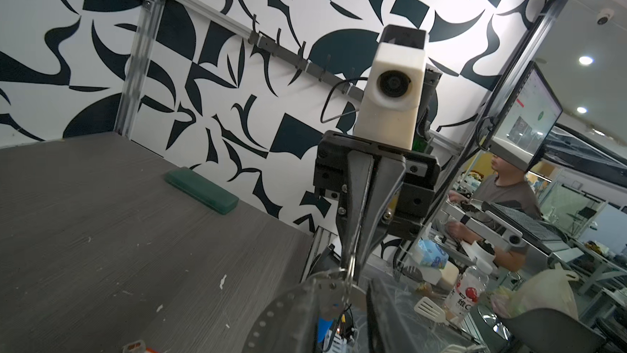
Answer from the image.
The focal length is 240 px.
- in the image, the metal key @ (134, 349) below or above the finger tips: Below
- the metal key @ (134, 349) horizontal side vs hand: Left
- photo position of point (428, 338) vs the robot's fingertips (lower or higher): Lower
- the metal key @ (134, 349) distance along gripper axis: 13.2 cm
